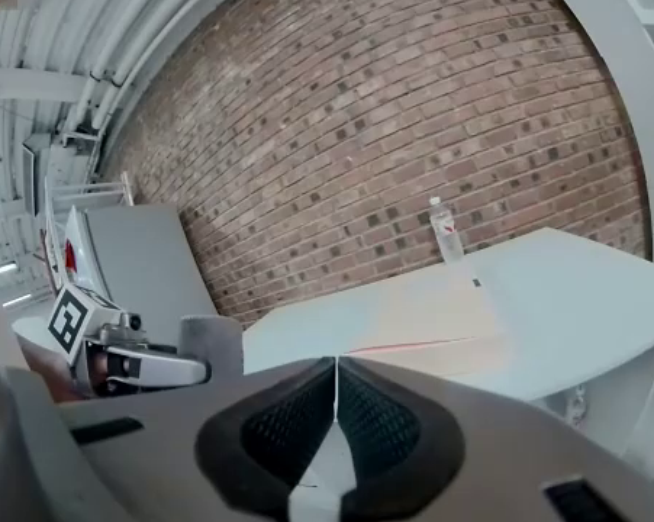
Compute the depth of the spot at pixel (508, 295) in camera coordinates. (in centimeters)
38.2 centimeters.
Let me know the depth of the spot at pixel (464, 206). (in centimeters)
67.5 centimeters.
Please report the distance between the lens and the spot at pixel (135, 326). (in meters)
0.213 meters.
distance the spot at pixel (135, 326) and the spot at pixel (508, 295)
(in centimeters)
63.6 centimeters.
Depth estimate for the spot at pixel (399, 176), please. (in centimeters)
73.0 centimeters.
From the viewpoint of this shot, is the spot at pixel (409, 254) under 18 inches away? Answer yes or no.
No.
